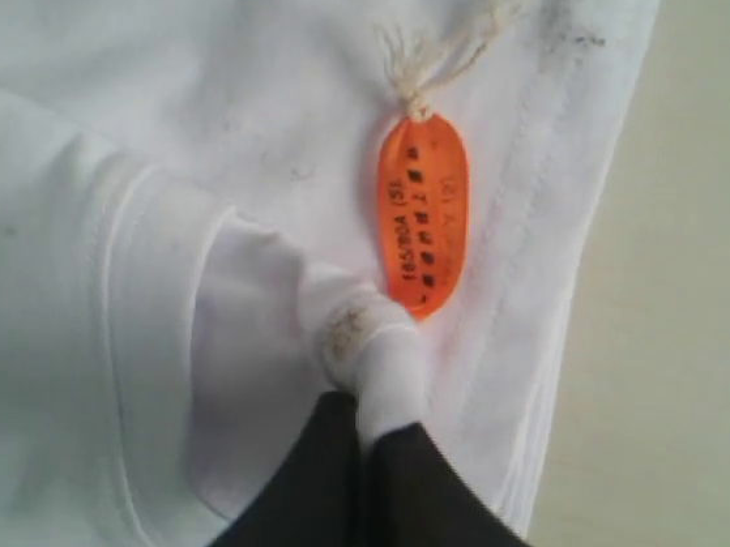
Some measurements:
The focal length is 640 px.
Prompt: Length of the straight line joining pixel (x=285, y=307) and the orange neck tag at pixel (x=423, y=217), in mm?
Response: The distance is about 35 millimeters.

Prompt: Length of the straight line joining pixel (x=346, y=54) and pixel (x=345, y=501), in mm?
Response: The distance is about 93 millimeters.

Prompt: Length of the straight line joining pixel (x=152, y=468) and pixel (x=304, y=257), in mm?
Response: The distance is about 57 millimeters.

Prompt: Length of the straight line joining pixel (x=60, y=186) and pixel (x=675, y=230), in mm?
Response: The distance is about 131 millimeters.

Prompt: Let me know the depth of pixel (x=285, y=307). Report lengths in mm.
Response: 137 millimeters from the camera.

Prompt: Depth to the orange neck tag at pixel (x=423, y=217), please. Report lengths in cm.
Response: That's 13.5 centimeters.

